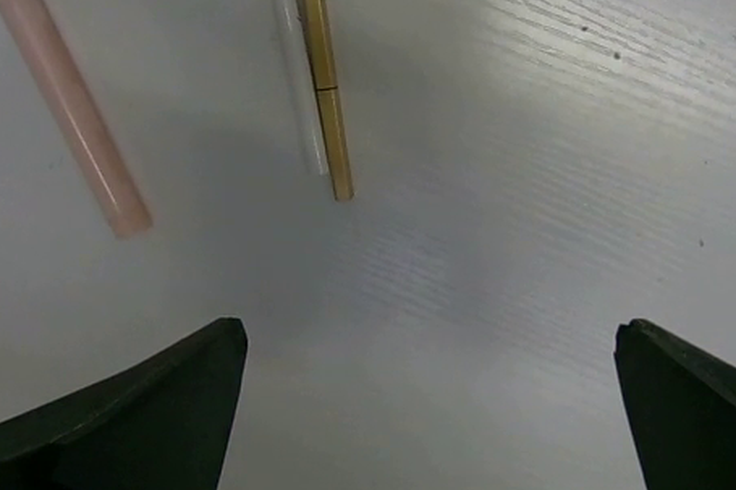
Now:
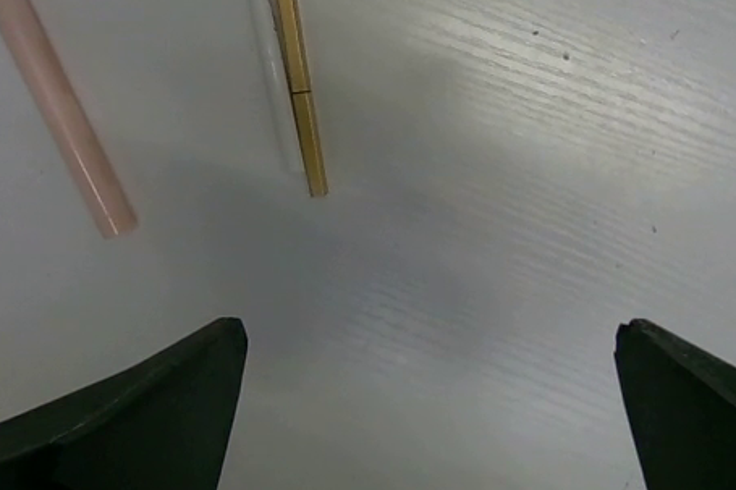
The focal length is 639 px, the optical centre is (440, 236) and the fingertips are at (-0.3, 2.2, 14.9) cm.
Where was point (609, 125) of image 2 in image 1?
[658, 129]
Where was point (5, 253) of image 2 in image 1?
[14, 247]
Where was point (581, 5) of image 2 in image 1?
out of view
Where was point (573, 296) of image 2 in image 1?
[600, 278]
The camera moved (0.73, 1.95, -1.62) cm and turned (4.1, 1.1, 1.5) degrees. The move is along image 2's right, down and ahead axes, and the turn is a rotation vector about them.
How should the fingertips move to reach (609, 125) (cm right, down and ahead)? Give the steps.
Match in image 1: (658, 129)
Lens distortion: small
With the camera's turn undone = (658, 129) rotated by (-4.1, -1.1, -1.5) degrees = (640, 171)
Parallax in y = 171 − 125 = 46 px
Pixels from centre = 171 − 236 = -65 px
Depth = (focal length × move down − pixels from centre × move ahead) ÷ parallax = (639 × 1.95 − (-65) × (-1.62)) ÷ 46 = (1246.05 − 105.3) ÷ 46 = 1140.75 ÷ 46 = 24.8 cm
Right of the camera = (x − centre x) × depth ÷ focal length = (609 − 440) × 24.8 ÷ 639 = 6.6 cm
Down from the camera = (y − centre y) × depth ÷ focal length = (125 − 236) × 24.8 ÷ 639 = -4.3 cm
Offset = (right, down, depth) − fingertips = (6.6, -4.3, 24.8) − (-0.3, 2.2, 14.9) = (6.9, -6.5, 9.9) cm
Between the fingers? no
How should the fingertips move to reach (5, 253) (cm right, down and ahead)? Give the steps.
Match in image 1: (14, 247)
Lens distortion: small
With the camera's turn undone = (14, 247) rotated by (-4.1, -1.1, -1.5) degrees = (-5, 305)
Parallax in y = 305 − 253 = 52 px
Pixels from centre = 305 − 236 = 69 px
Depth = (focal length × move down − pixels from centre × move ahead) ÷ parallax = (639 × 1.95 − 69 × (-1.62)) ÷ 52 = (1246.05 − (-111.78)) ÷ 52 = 1357.83 ÷ 52 = 26.1 cm
Right of the camera ≈ -18.0 cm
Down from the camera ≈ 0.7 cm
Offset = (right, down, depth) − fingertips = (-18.0, 0.7, 26.1) − (-0.3, 2.2, 14.9) = (-17.7, -1.5, 11.2) cm
Between the fingers? no
